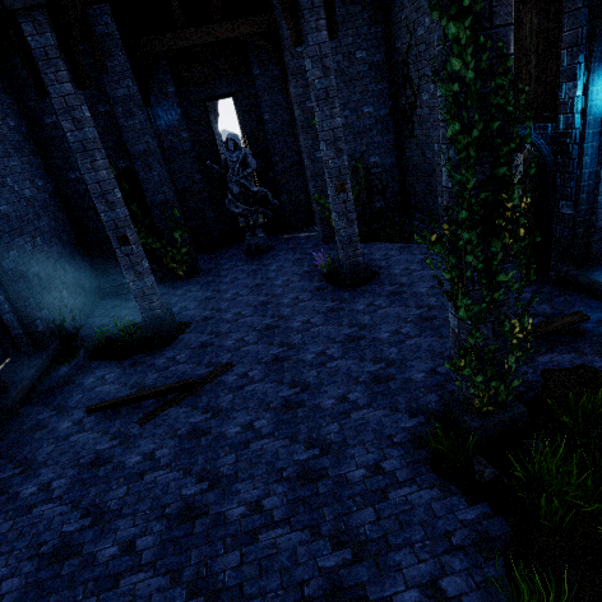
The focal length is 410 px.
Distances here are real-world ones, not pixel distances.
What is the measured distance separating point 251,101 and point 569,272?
12.6 metres

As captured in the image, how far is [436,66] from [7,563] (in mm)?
7052

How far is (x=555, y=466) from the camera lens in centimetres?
422

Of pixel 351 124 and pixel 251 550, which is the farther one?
pixel 351 124

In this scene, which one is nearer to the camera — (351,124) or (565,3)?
(565,3)

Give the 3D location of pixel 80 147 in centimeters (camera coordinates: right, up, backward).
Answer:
(-432, 302, -828)

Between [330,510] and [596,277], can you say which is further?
[596,277]

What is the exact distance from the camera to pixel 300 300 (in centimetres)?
1024

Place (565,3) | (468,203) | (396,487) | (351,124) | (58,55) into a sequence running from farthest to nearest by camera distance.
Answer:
(351,124) → (58,55) → (565,3) → (396,487) → (468,203)

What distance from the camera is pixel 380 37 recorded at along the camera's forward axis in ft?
42.1

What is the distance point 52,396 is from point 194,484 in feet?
15.7

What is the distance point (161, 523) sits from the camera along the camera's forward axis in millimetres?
4837

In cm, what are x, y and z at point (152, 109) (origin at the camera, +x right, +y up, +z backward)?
(-523, 676, -1482)

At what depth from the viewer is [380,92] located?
526 inches

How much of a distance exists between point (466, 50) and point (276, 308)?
294 inches

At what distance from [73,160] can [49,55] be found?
5363 millimetres

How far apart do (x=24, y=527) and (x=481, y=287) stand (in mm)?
6291

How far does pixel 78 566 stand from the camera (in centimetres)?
454

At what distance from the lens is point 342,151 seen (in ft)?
30.0

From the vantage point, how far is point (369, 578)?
372 centimetres

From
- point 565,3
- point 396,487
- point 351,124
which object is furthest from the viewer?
point 351,124

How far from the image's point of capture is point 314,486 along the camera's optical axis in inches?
191

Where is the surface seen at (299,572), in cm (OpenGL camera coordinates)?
(-1, -267, -393)
